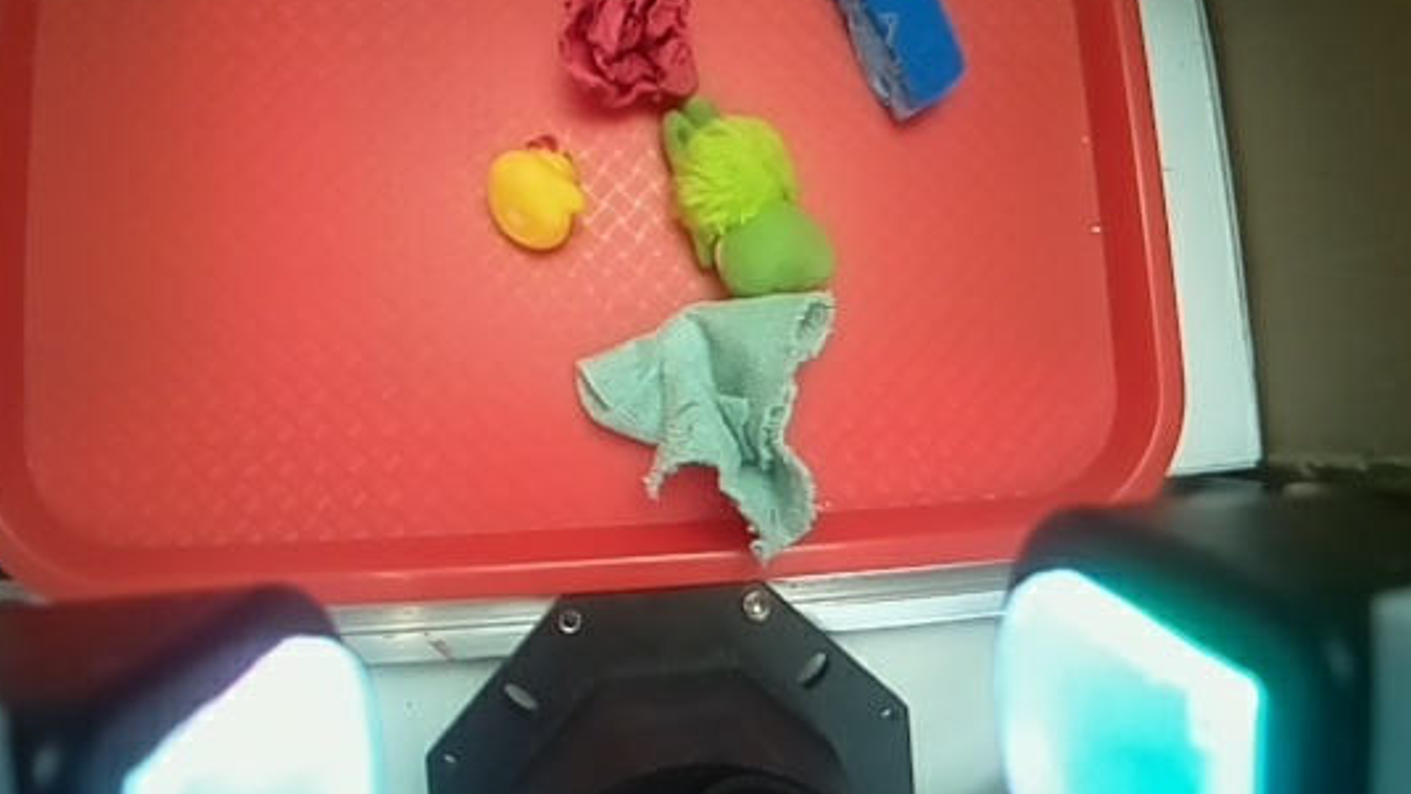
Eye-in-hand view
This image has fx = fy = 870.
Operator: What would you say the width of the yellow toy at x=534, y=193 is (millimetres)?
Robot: roughly 31 mm
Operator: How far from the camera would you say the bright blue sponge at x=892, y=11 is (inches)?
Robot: 11.5 in or so.
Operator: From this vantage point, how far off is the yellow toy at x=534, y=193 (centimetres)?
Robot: 27.1 cm, roughly.
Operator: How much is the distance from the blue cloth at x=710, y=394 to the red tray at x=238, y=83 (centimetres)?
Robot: About 19.1 cm.
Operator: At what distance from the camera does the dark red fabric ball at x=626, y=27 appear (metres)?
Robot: I'd estimate 0.265 m.
